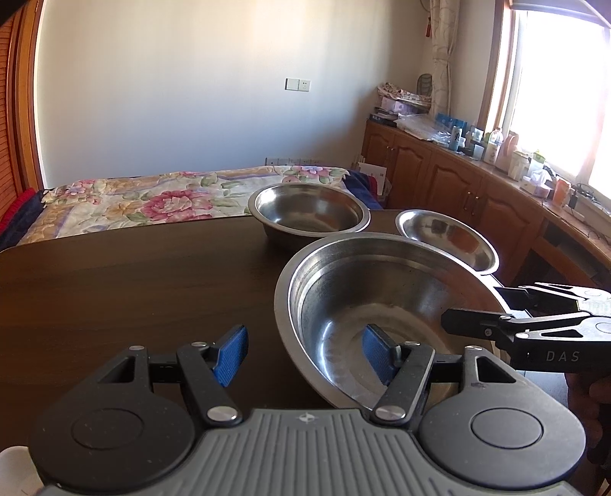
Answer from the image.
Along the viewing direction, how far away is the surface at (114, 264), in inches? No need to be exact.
10 in
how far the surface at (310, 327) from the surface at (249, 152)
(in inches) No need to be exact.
76 in
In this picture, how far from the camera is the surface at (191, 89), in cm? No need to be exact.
147 cm
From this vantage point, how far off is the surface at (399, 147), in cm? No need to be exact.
169 cm
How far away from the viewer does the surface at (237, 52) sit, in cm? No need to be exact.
142 cm
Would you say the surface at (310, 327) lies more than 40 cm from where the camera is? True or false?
false
